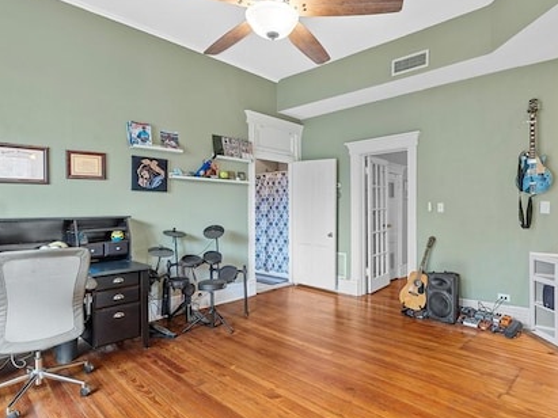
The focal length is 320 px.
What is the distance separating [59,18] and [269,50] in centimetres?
209

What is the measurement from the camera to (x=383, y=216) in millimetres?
5050

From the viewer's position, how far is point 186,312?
3807 millimetres

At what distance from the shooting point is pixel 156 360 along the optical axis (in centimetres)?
292

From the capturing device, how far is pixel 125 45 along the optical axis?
3761 mm

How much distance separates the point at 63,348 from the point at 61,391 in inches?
22.1

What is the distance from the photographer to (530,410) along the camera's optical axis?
1823 mm

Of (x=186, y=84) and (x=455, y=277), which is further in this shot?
(x=186, y=84)

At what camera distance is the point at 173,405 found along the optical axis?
7.32 feet

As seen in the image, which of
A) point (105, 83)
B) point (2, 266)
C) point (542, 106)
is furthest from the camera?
point (105, 83)

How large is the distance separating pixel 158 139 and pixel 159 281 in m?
1.63

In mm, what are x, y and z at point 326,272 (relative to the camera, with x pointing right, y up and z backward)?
(778, -975, -4901)

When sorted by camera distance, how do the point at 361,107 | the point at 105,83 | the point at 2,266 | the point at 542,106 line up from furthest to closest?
1. the point at 361,107
2. the point at 105,83
3. the point at 542,106
4. the point at 2,266

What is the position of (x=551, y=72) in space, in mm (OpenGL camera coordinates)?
(2793, 1390, -2967)

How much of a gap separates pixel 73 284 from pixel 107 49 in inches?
98.7

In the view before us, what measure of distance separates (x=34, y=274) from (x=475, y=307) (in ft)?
13.4

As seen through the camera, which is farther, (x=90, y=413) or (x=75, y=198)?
(x=75, y=198)

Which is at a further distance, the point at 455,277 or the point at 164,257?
the point at 164,257

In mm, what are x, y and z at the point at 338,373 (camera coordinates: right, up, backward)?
(489, -1291, -2463)

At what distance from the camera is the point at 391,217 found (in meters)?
5.43

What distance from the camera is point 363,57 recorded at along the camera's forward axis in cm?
402

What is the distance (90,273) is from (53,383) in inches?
32.3

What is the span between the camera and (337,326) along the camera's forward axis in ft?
11.3
